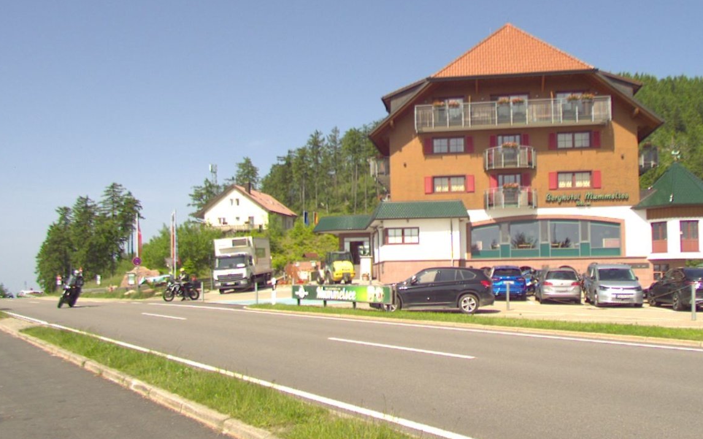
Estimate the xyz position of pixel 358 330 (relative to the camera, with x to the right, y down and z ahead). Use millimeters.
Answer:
(186, 2572, 14551)

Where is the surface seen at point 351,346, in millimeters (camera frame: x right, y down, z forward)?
(26, 2254, 11065)

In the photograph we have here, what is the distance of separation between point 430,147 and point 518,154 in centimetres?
661

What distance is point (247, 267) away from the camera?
140 ft

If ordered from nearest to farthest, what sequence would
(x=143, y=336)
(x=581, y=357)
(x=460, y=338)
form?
(x=581, y=357) < (x=460, y=338) < (x=143, y=336)

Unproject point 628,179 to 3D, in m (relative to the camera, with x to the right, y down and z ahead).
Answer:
(20.09, -2.85, 43.18)

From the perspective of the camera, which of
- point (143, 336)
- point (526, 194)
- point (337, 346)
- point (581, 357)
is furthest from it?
point (526, 194)

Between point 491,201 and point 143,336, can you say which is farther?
point 491,201

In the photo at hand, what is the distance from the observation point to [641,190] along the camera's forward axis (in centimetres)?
4296

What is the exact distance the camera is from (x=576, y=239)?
50340mm

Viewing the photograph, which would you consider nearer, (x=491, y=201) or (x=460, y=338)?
(x=460, y=338)

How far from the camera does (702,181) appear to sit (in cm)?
4262

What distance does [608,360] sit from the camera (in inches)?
341

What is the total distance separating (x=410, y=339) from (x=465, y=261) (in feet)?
111

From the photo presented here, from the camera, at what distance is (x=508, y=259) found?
4457 cm

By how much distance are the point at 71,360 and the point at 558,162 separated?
40.0m

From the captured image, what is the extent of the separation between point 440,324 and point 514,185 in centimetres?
2986

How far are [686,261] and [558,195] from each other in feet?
33.0

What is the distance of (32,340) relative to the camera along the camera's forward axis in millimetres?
13203

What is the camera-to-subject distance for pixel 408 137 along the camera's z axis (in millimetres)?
46698

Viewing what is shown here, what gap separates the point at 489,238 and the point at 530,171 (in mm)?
7489

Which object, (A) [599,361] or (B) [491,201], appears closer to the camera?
(A) [599,361]

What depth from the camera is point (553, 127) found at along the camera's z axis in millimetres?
44525
